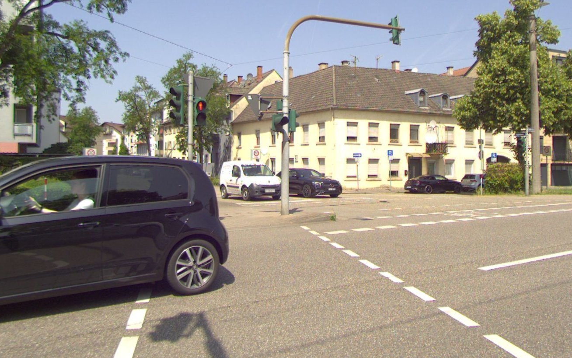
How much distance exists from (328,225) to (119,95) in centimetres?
6747

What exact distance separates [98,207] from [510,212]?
11429 mm

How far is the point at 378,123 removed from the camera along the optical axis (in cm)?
3590

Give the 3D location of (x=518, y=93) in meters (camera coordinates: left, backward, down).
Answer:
(-13.93, -25.69, -4.90)

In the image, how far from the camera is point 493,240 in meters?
8.14

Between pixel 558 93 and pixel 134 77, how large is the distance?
61.4 metres

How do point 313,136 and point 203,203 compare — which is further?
point 313,136

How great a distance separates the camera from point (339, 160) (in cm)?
3460

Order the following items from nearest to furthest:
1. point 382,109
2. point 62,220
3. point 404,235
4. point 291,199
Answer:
1. point 62,220
2. point 404,235
3. point 291,199
4. point 382,109

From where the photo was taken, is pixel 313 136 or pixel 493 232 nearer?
pixel 493 232

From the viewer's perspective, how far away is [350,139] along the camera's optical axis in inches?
1372

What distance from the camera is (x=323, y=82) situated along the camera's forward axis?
3874cm

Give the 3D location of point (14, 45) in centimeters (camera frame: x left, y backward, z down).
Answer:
(1346, -2076, -632)

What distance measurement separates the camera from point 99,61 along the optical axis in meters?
22.5

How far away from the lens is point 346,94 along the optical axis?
35798mm

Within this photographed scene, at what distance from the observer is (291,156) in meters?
40.0

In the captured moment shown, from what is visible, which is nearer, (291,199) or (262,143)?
(291,199)

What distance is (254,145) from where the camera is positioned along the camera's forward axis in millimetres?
46575

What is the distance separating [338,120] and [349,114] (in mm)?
1176

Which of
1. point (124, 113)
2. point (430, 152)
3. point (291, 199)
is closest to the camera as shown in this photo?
point (291, 199)

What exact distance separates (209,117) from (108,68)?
77.8ft

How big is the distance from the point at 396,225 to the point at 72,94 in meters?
19.6

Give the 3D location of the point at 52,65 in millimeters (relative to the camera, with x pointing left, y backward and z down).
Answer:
(11793, -21242, -5470)
